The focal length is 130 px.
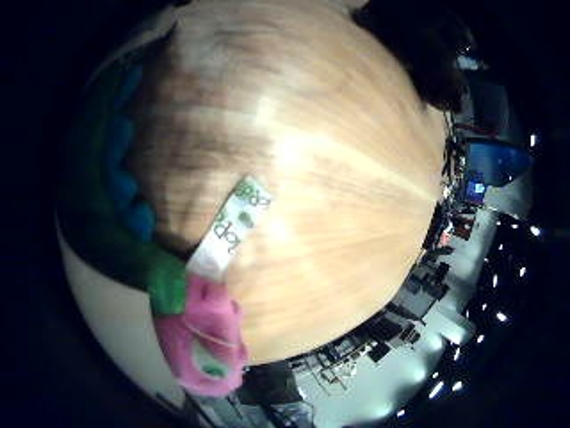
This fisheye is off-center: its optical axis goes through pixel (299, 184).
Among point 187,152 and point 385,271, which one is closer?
point 187,152

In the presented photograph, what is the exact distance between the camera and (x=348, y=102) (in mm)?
70

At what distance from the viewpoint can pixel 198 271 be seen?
0.051 meters

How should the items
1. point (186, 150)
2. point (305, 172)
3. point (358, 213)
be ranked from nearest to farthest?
point (186, 150)
point (305, 172)
point (358, 213)

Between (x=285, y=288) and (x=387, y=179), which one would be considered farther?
(x=387, y=179)

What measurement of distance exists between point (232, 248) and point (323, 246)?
0.058 meters

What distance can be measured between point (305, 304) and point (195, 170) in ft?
0.423

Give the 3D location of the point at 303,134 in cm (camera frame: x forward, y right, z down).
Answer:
(6.4, 0.3, -3.0)

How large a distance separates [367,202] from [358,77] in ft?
0.305

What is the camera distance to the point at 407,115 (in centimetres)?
10.3

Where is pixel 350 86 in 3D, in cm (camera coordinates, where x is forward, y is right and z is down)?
(6.8, 3.3, -6.9)

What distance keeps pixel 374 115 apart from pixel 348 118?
3.1 cm

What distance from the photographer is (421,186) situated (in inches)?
5.96

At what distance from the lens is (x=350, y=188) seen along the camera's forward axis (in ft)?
0.279

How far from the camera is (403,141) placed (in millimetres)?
106

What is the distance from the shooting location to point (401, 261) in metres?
0.189

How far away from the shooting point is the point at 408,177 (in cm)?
12.4

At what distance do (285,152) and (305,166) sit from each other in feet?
0.042

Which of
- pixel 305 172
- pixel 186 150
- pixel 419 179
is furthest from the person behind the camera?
pixel 419 179

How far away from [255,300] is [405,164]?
7.08 inches

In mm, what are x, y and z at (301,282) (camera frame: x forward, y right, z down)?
(88, 3, 65)

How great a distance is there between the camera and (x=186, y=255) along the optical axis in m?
0.051

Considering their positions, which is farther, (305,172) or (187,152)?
(305,172)
